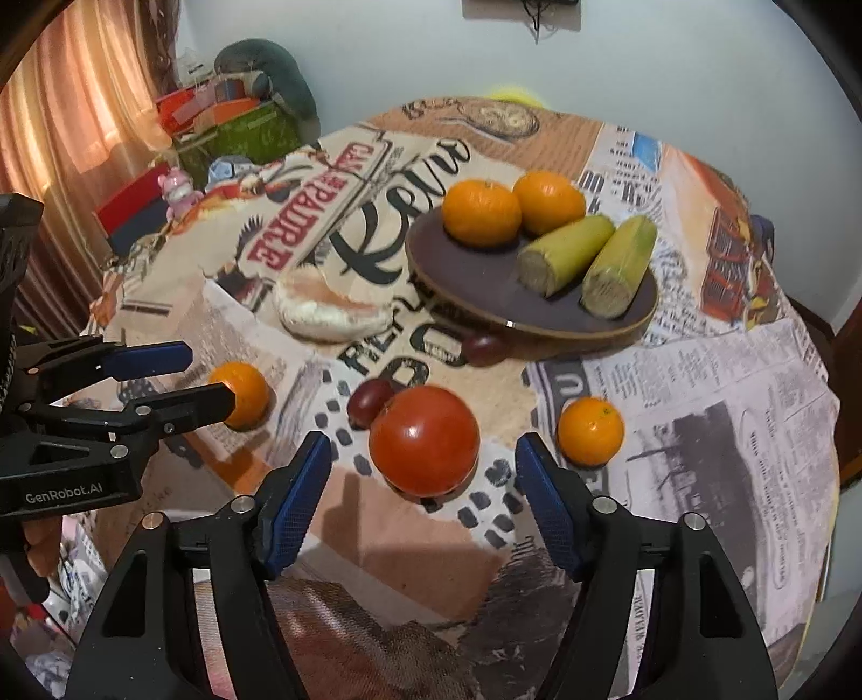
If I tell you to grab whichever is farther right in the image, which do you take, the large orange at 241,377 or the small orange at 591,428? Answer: the small orange
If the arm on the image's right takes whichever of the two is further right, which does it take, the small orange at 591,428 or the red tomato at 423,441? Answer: the small orange
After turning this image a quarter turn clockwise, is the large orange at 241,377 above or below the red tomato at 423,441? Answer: above
